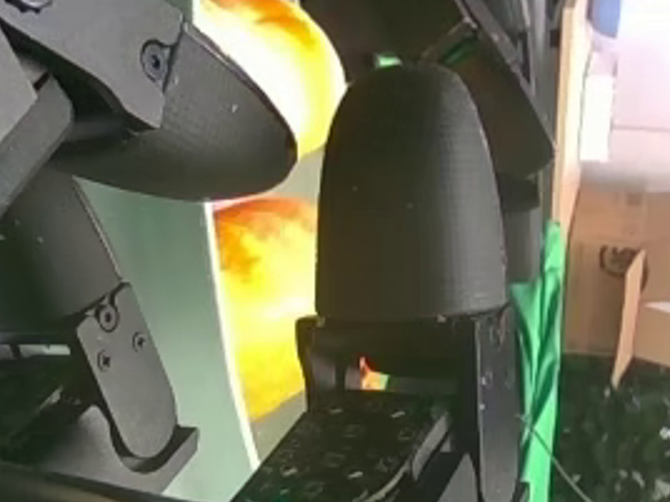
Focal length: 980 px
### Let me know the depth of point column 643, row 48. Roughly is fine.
Point column 643, row 48 sits about 2.4 metres away.

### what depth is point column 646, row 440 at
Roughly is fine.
Roughly 4.4 metres.

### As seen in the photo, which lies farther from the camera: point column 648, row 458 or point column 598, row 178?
That would be point column 648, row 458.

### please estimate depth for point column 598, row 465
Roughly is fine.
4.4 metres.

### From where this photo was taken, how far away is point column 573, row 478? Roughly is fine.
4.3 metres or so.

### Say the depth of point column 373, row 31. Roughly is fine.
I'd estimate 0.3 metres.

